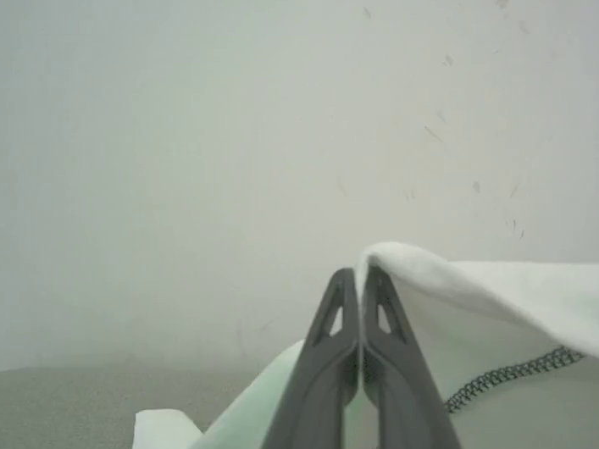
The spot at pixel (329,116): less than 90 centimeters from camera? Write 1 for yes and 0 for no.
1
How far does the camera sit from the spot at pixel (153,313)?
64.4 centimeters
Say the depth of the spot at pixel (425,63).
53.6 centimeters
